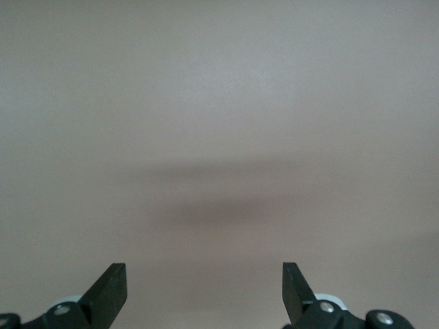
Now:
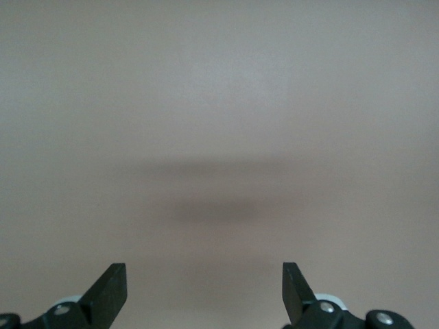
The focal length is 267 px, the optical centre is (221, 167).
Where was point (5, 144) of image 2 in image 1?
[19, 152]
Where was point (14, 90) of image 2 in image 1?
[25, 98]
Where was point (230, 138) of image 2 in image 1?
[239, 137]
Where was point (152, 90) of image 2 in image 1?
[161, 93]
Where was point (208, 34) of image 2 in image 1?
[214, 36]
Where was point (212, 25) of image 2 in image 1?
[219, 27]
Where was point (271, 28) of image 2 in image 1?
[276, 27]
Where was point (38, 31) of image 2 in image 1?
[48, 40]
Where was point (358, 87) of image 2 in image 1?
[365, 82]
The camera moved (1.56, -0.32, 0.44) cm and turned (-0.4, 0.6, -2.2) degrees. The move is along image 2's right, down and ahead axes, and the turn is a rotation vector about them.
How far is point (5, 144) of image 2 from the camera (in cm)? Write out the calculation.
In image 1: (19, 152)
Lens distortion: small
Corrected for the turn = (19, 152) rotated by (0.4, -0.6, 2.2) degrees = (15, 142)
Disparity in x = 15 − 5 = 10 px
Pixels from centre = 15 − 221 = -206 px
Depth = (focal length × move right − pixels from centre × move ahead) / disparity = (267 × 1.56 − (-206) × 0.44) / 10 = (416.52 − (-90.64)) / 10 = 507.16 / 10 = 50.7 cm
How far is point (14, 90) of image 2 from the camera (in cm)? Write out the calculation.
In image 1: (25, 98)
Lens distortion: small
Corrected for the turn = (25, 98) rotated by (0.4, -0.6, 2.2) degrees = (23, 88)
Disparity in x = 23 − 14 = 9 px, too small to triangulate
Depth ≈ 48.5 cm
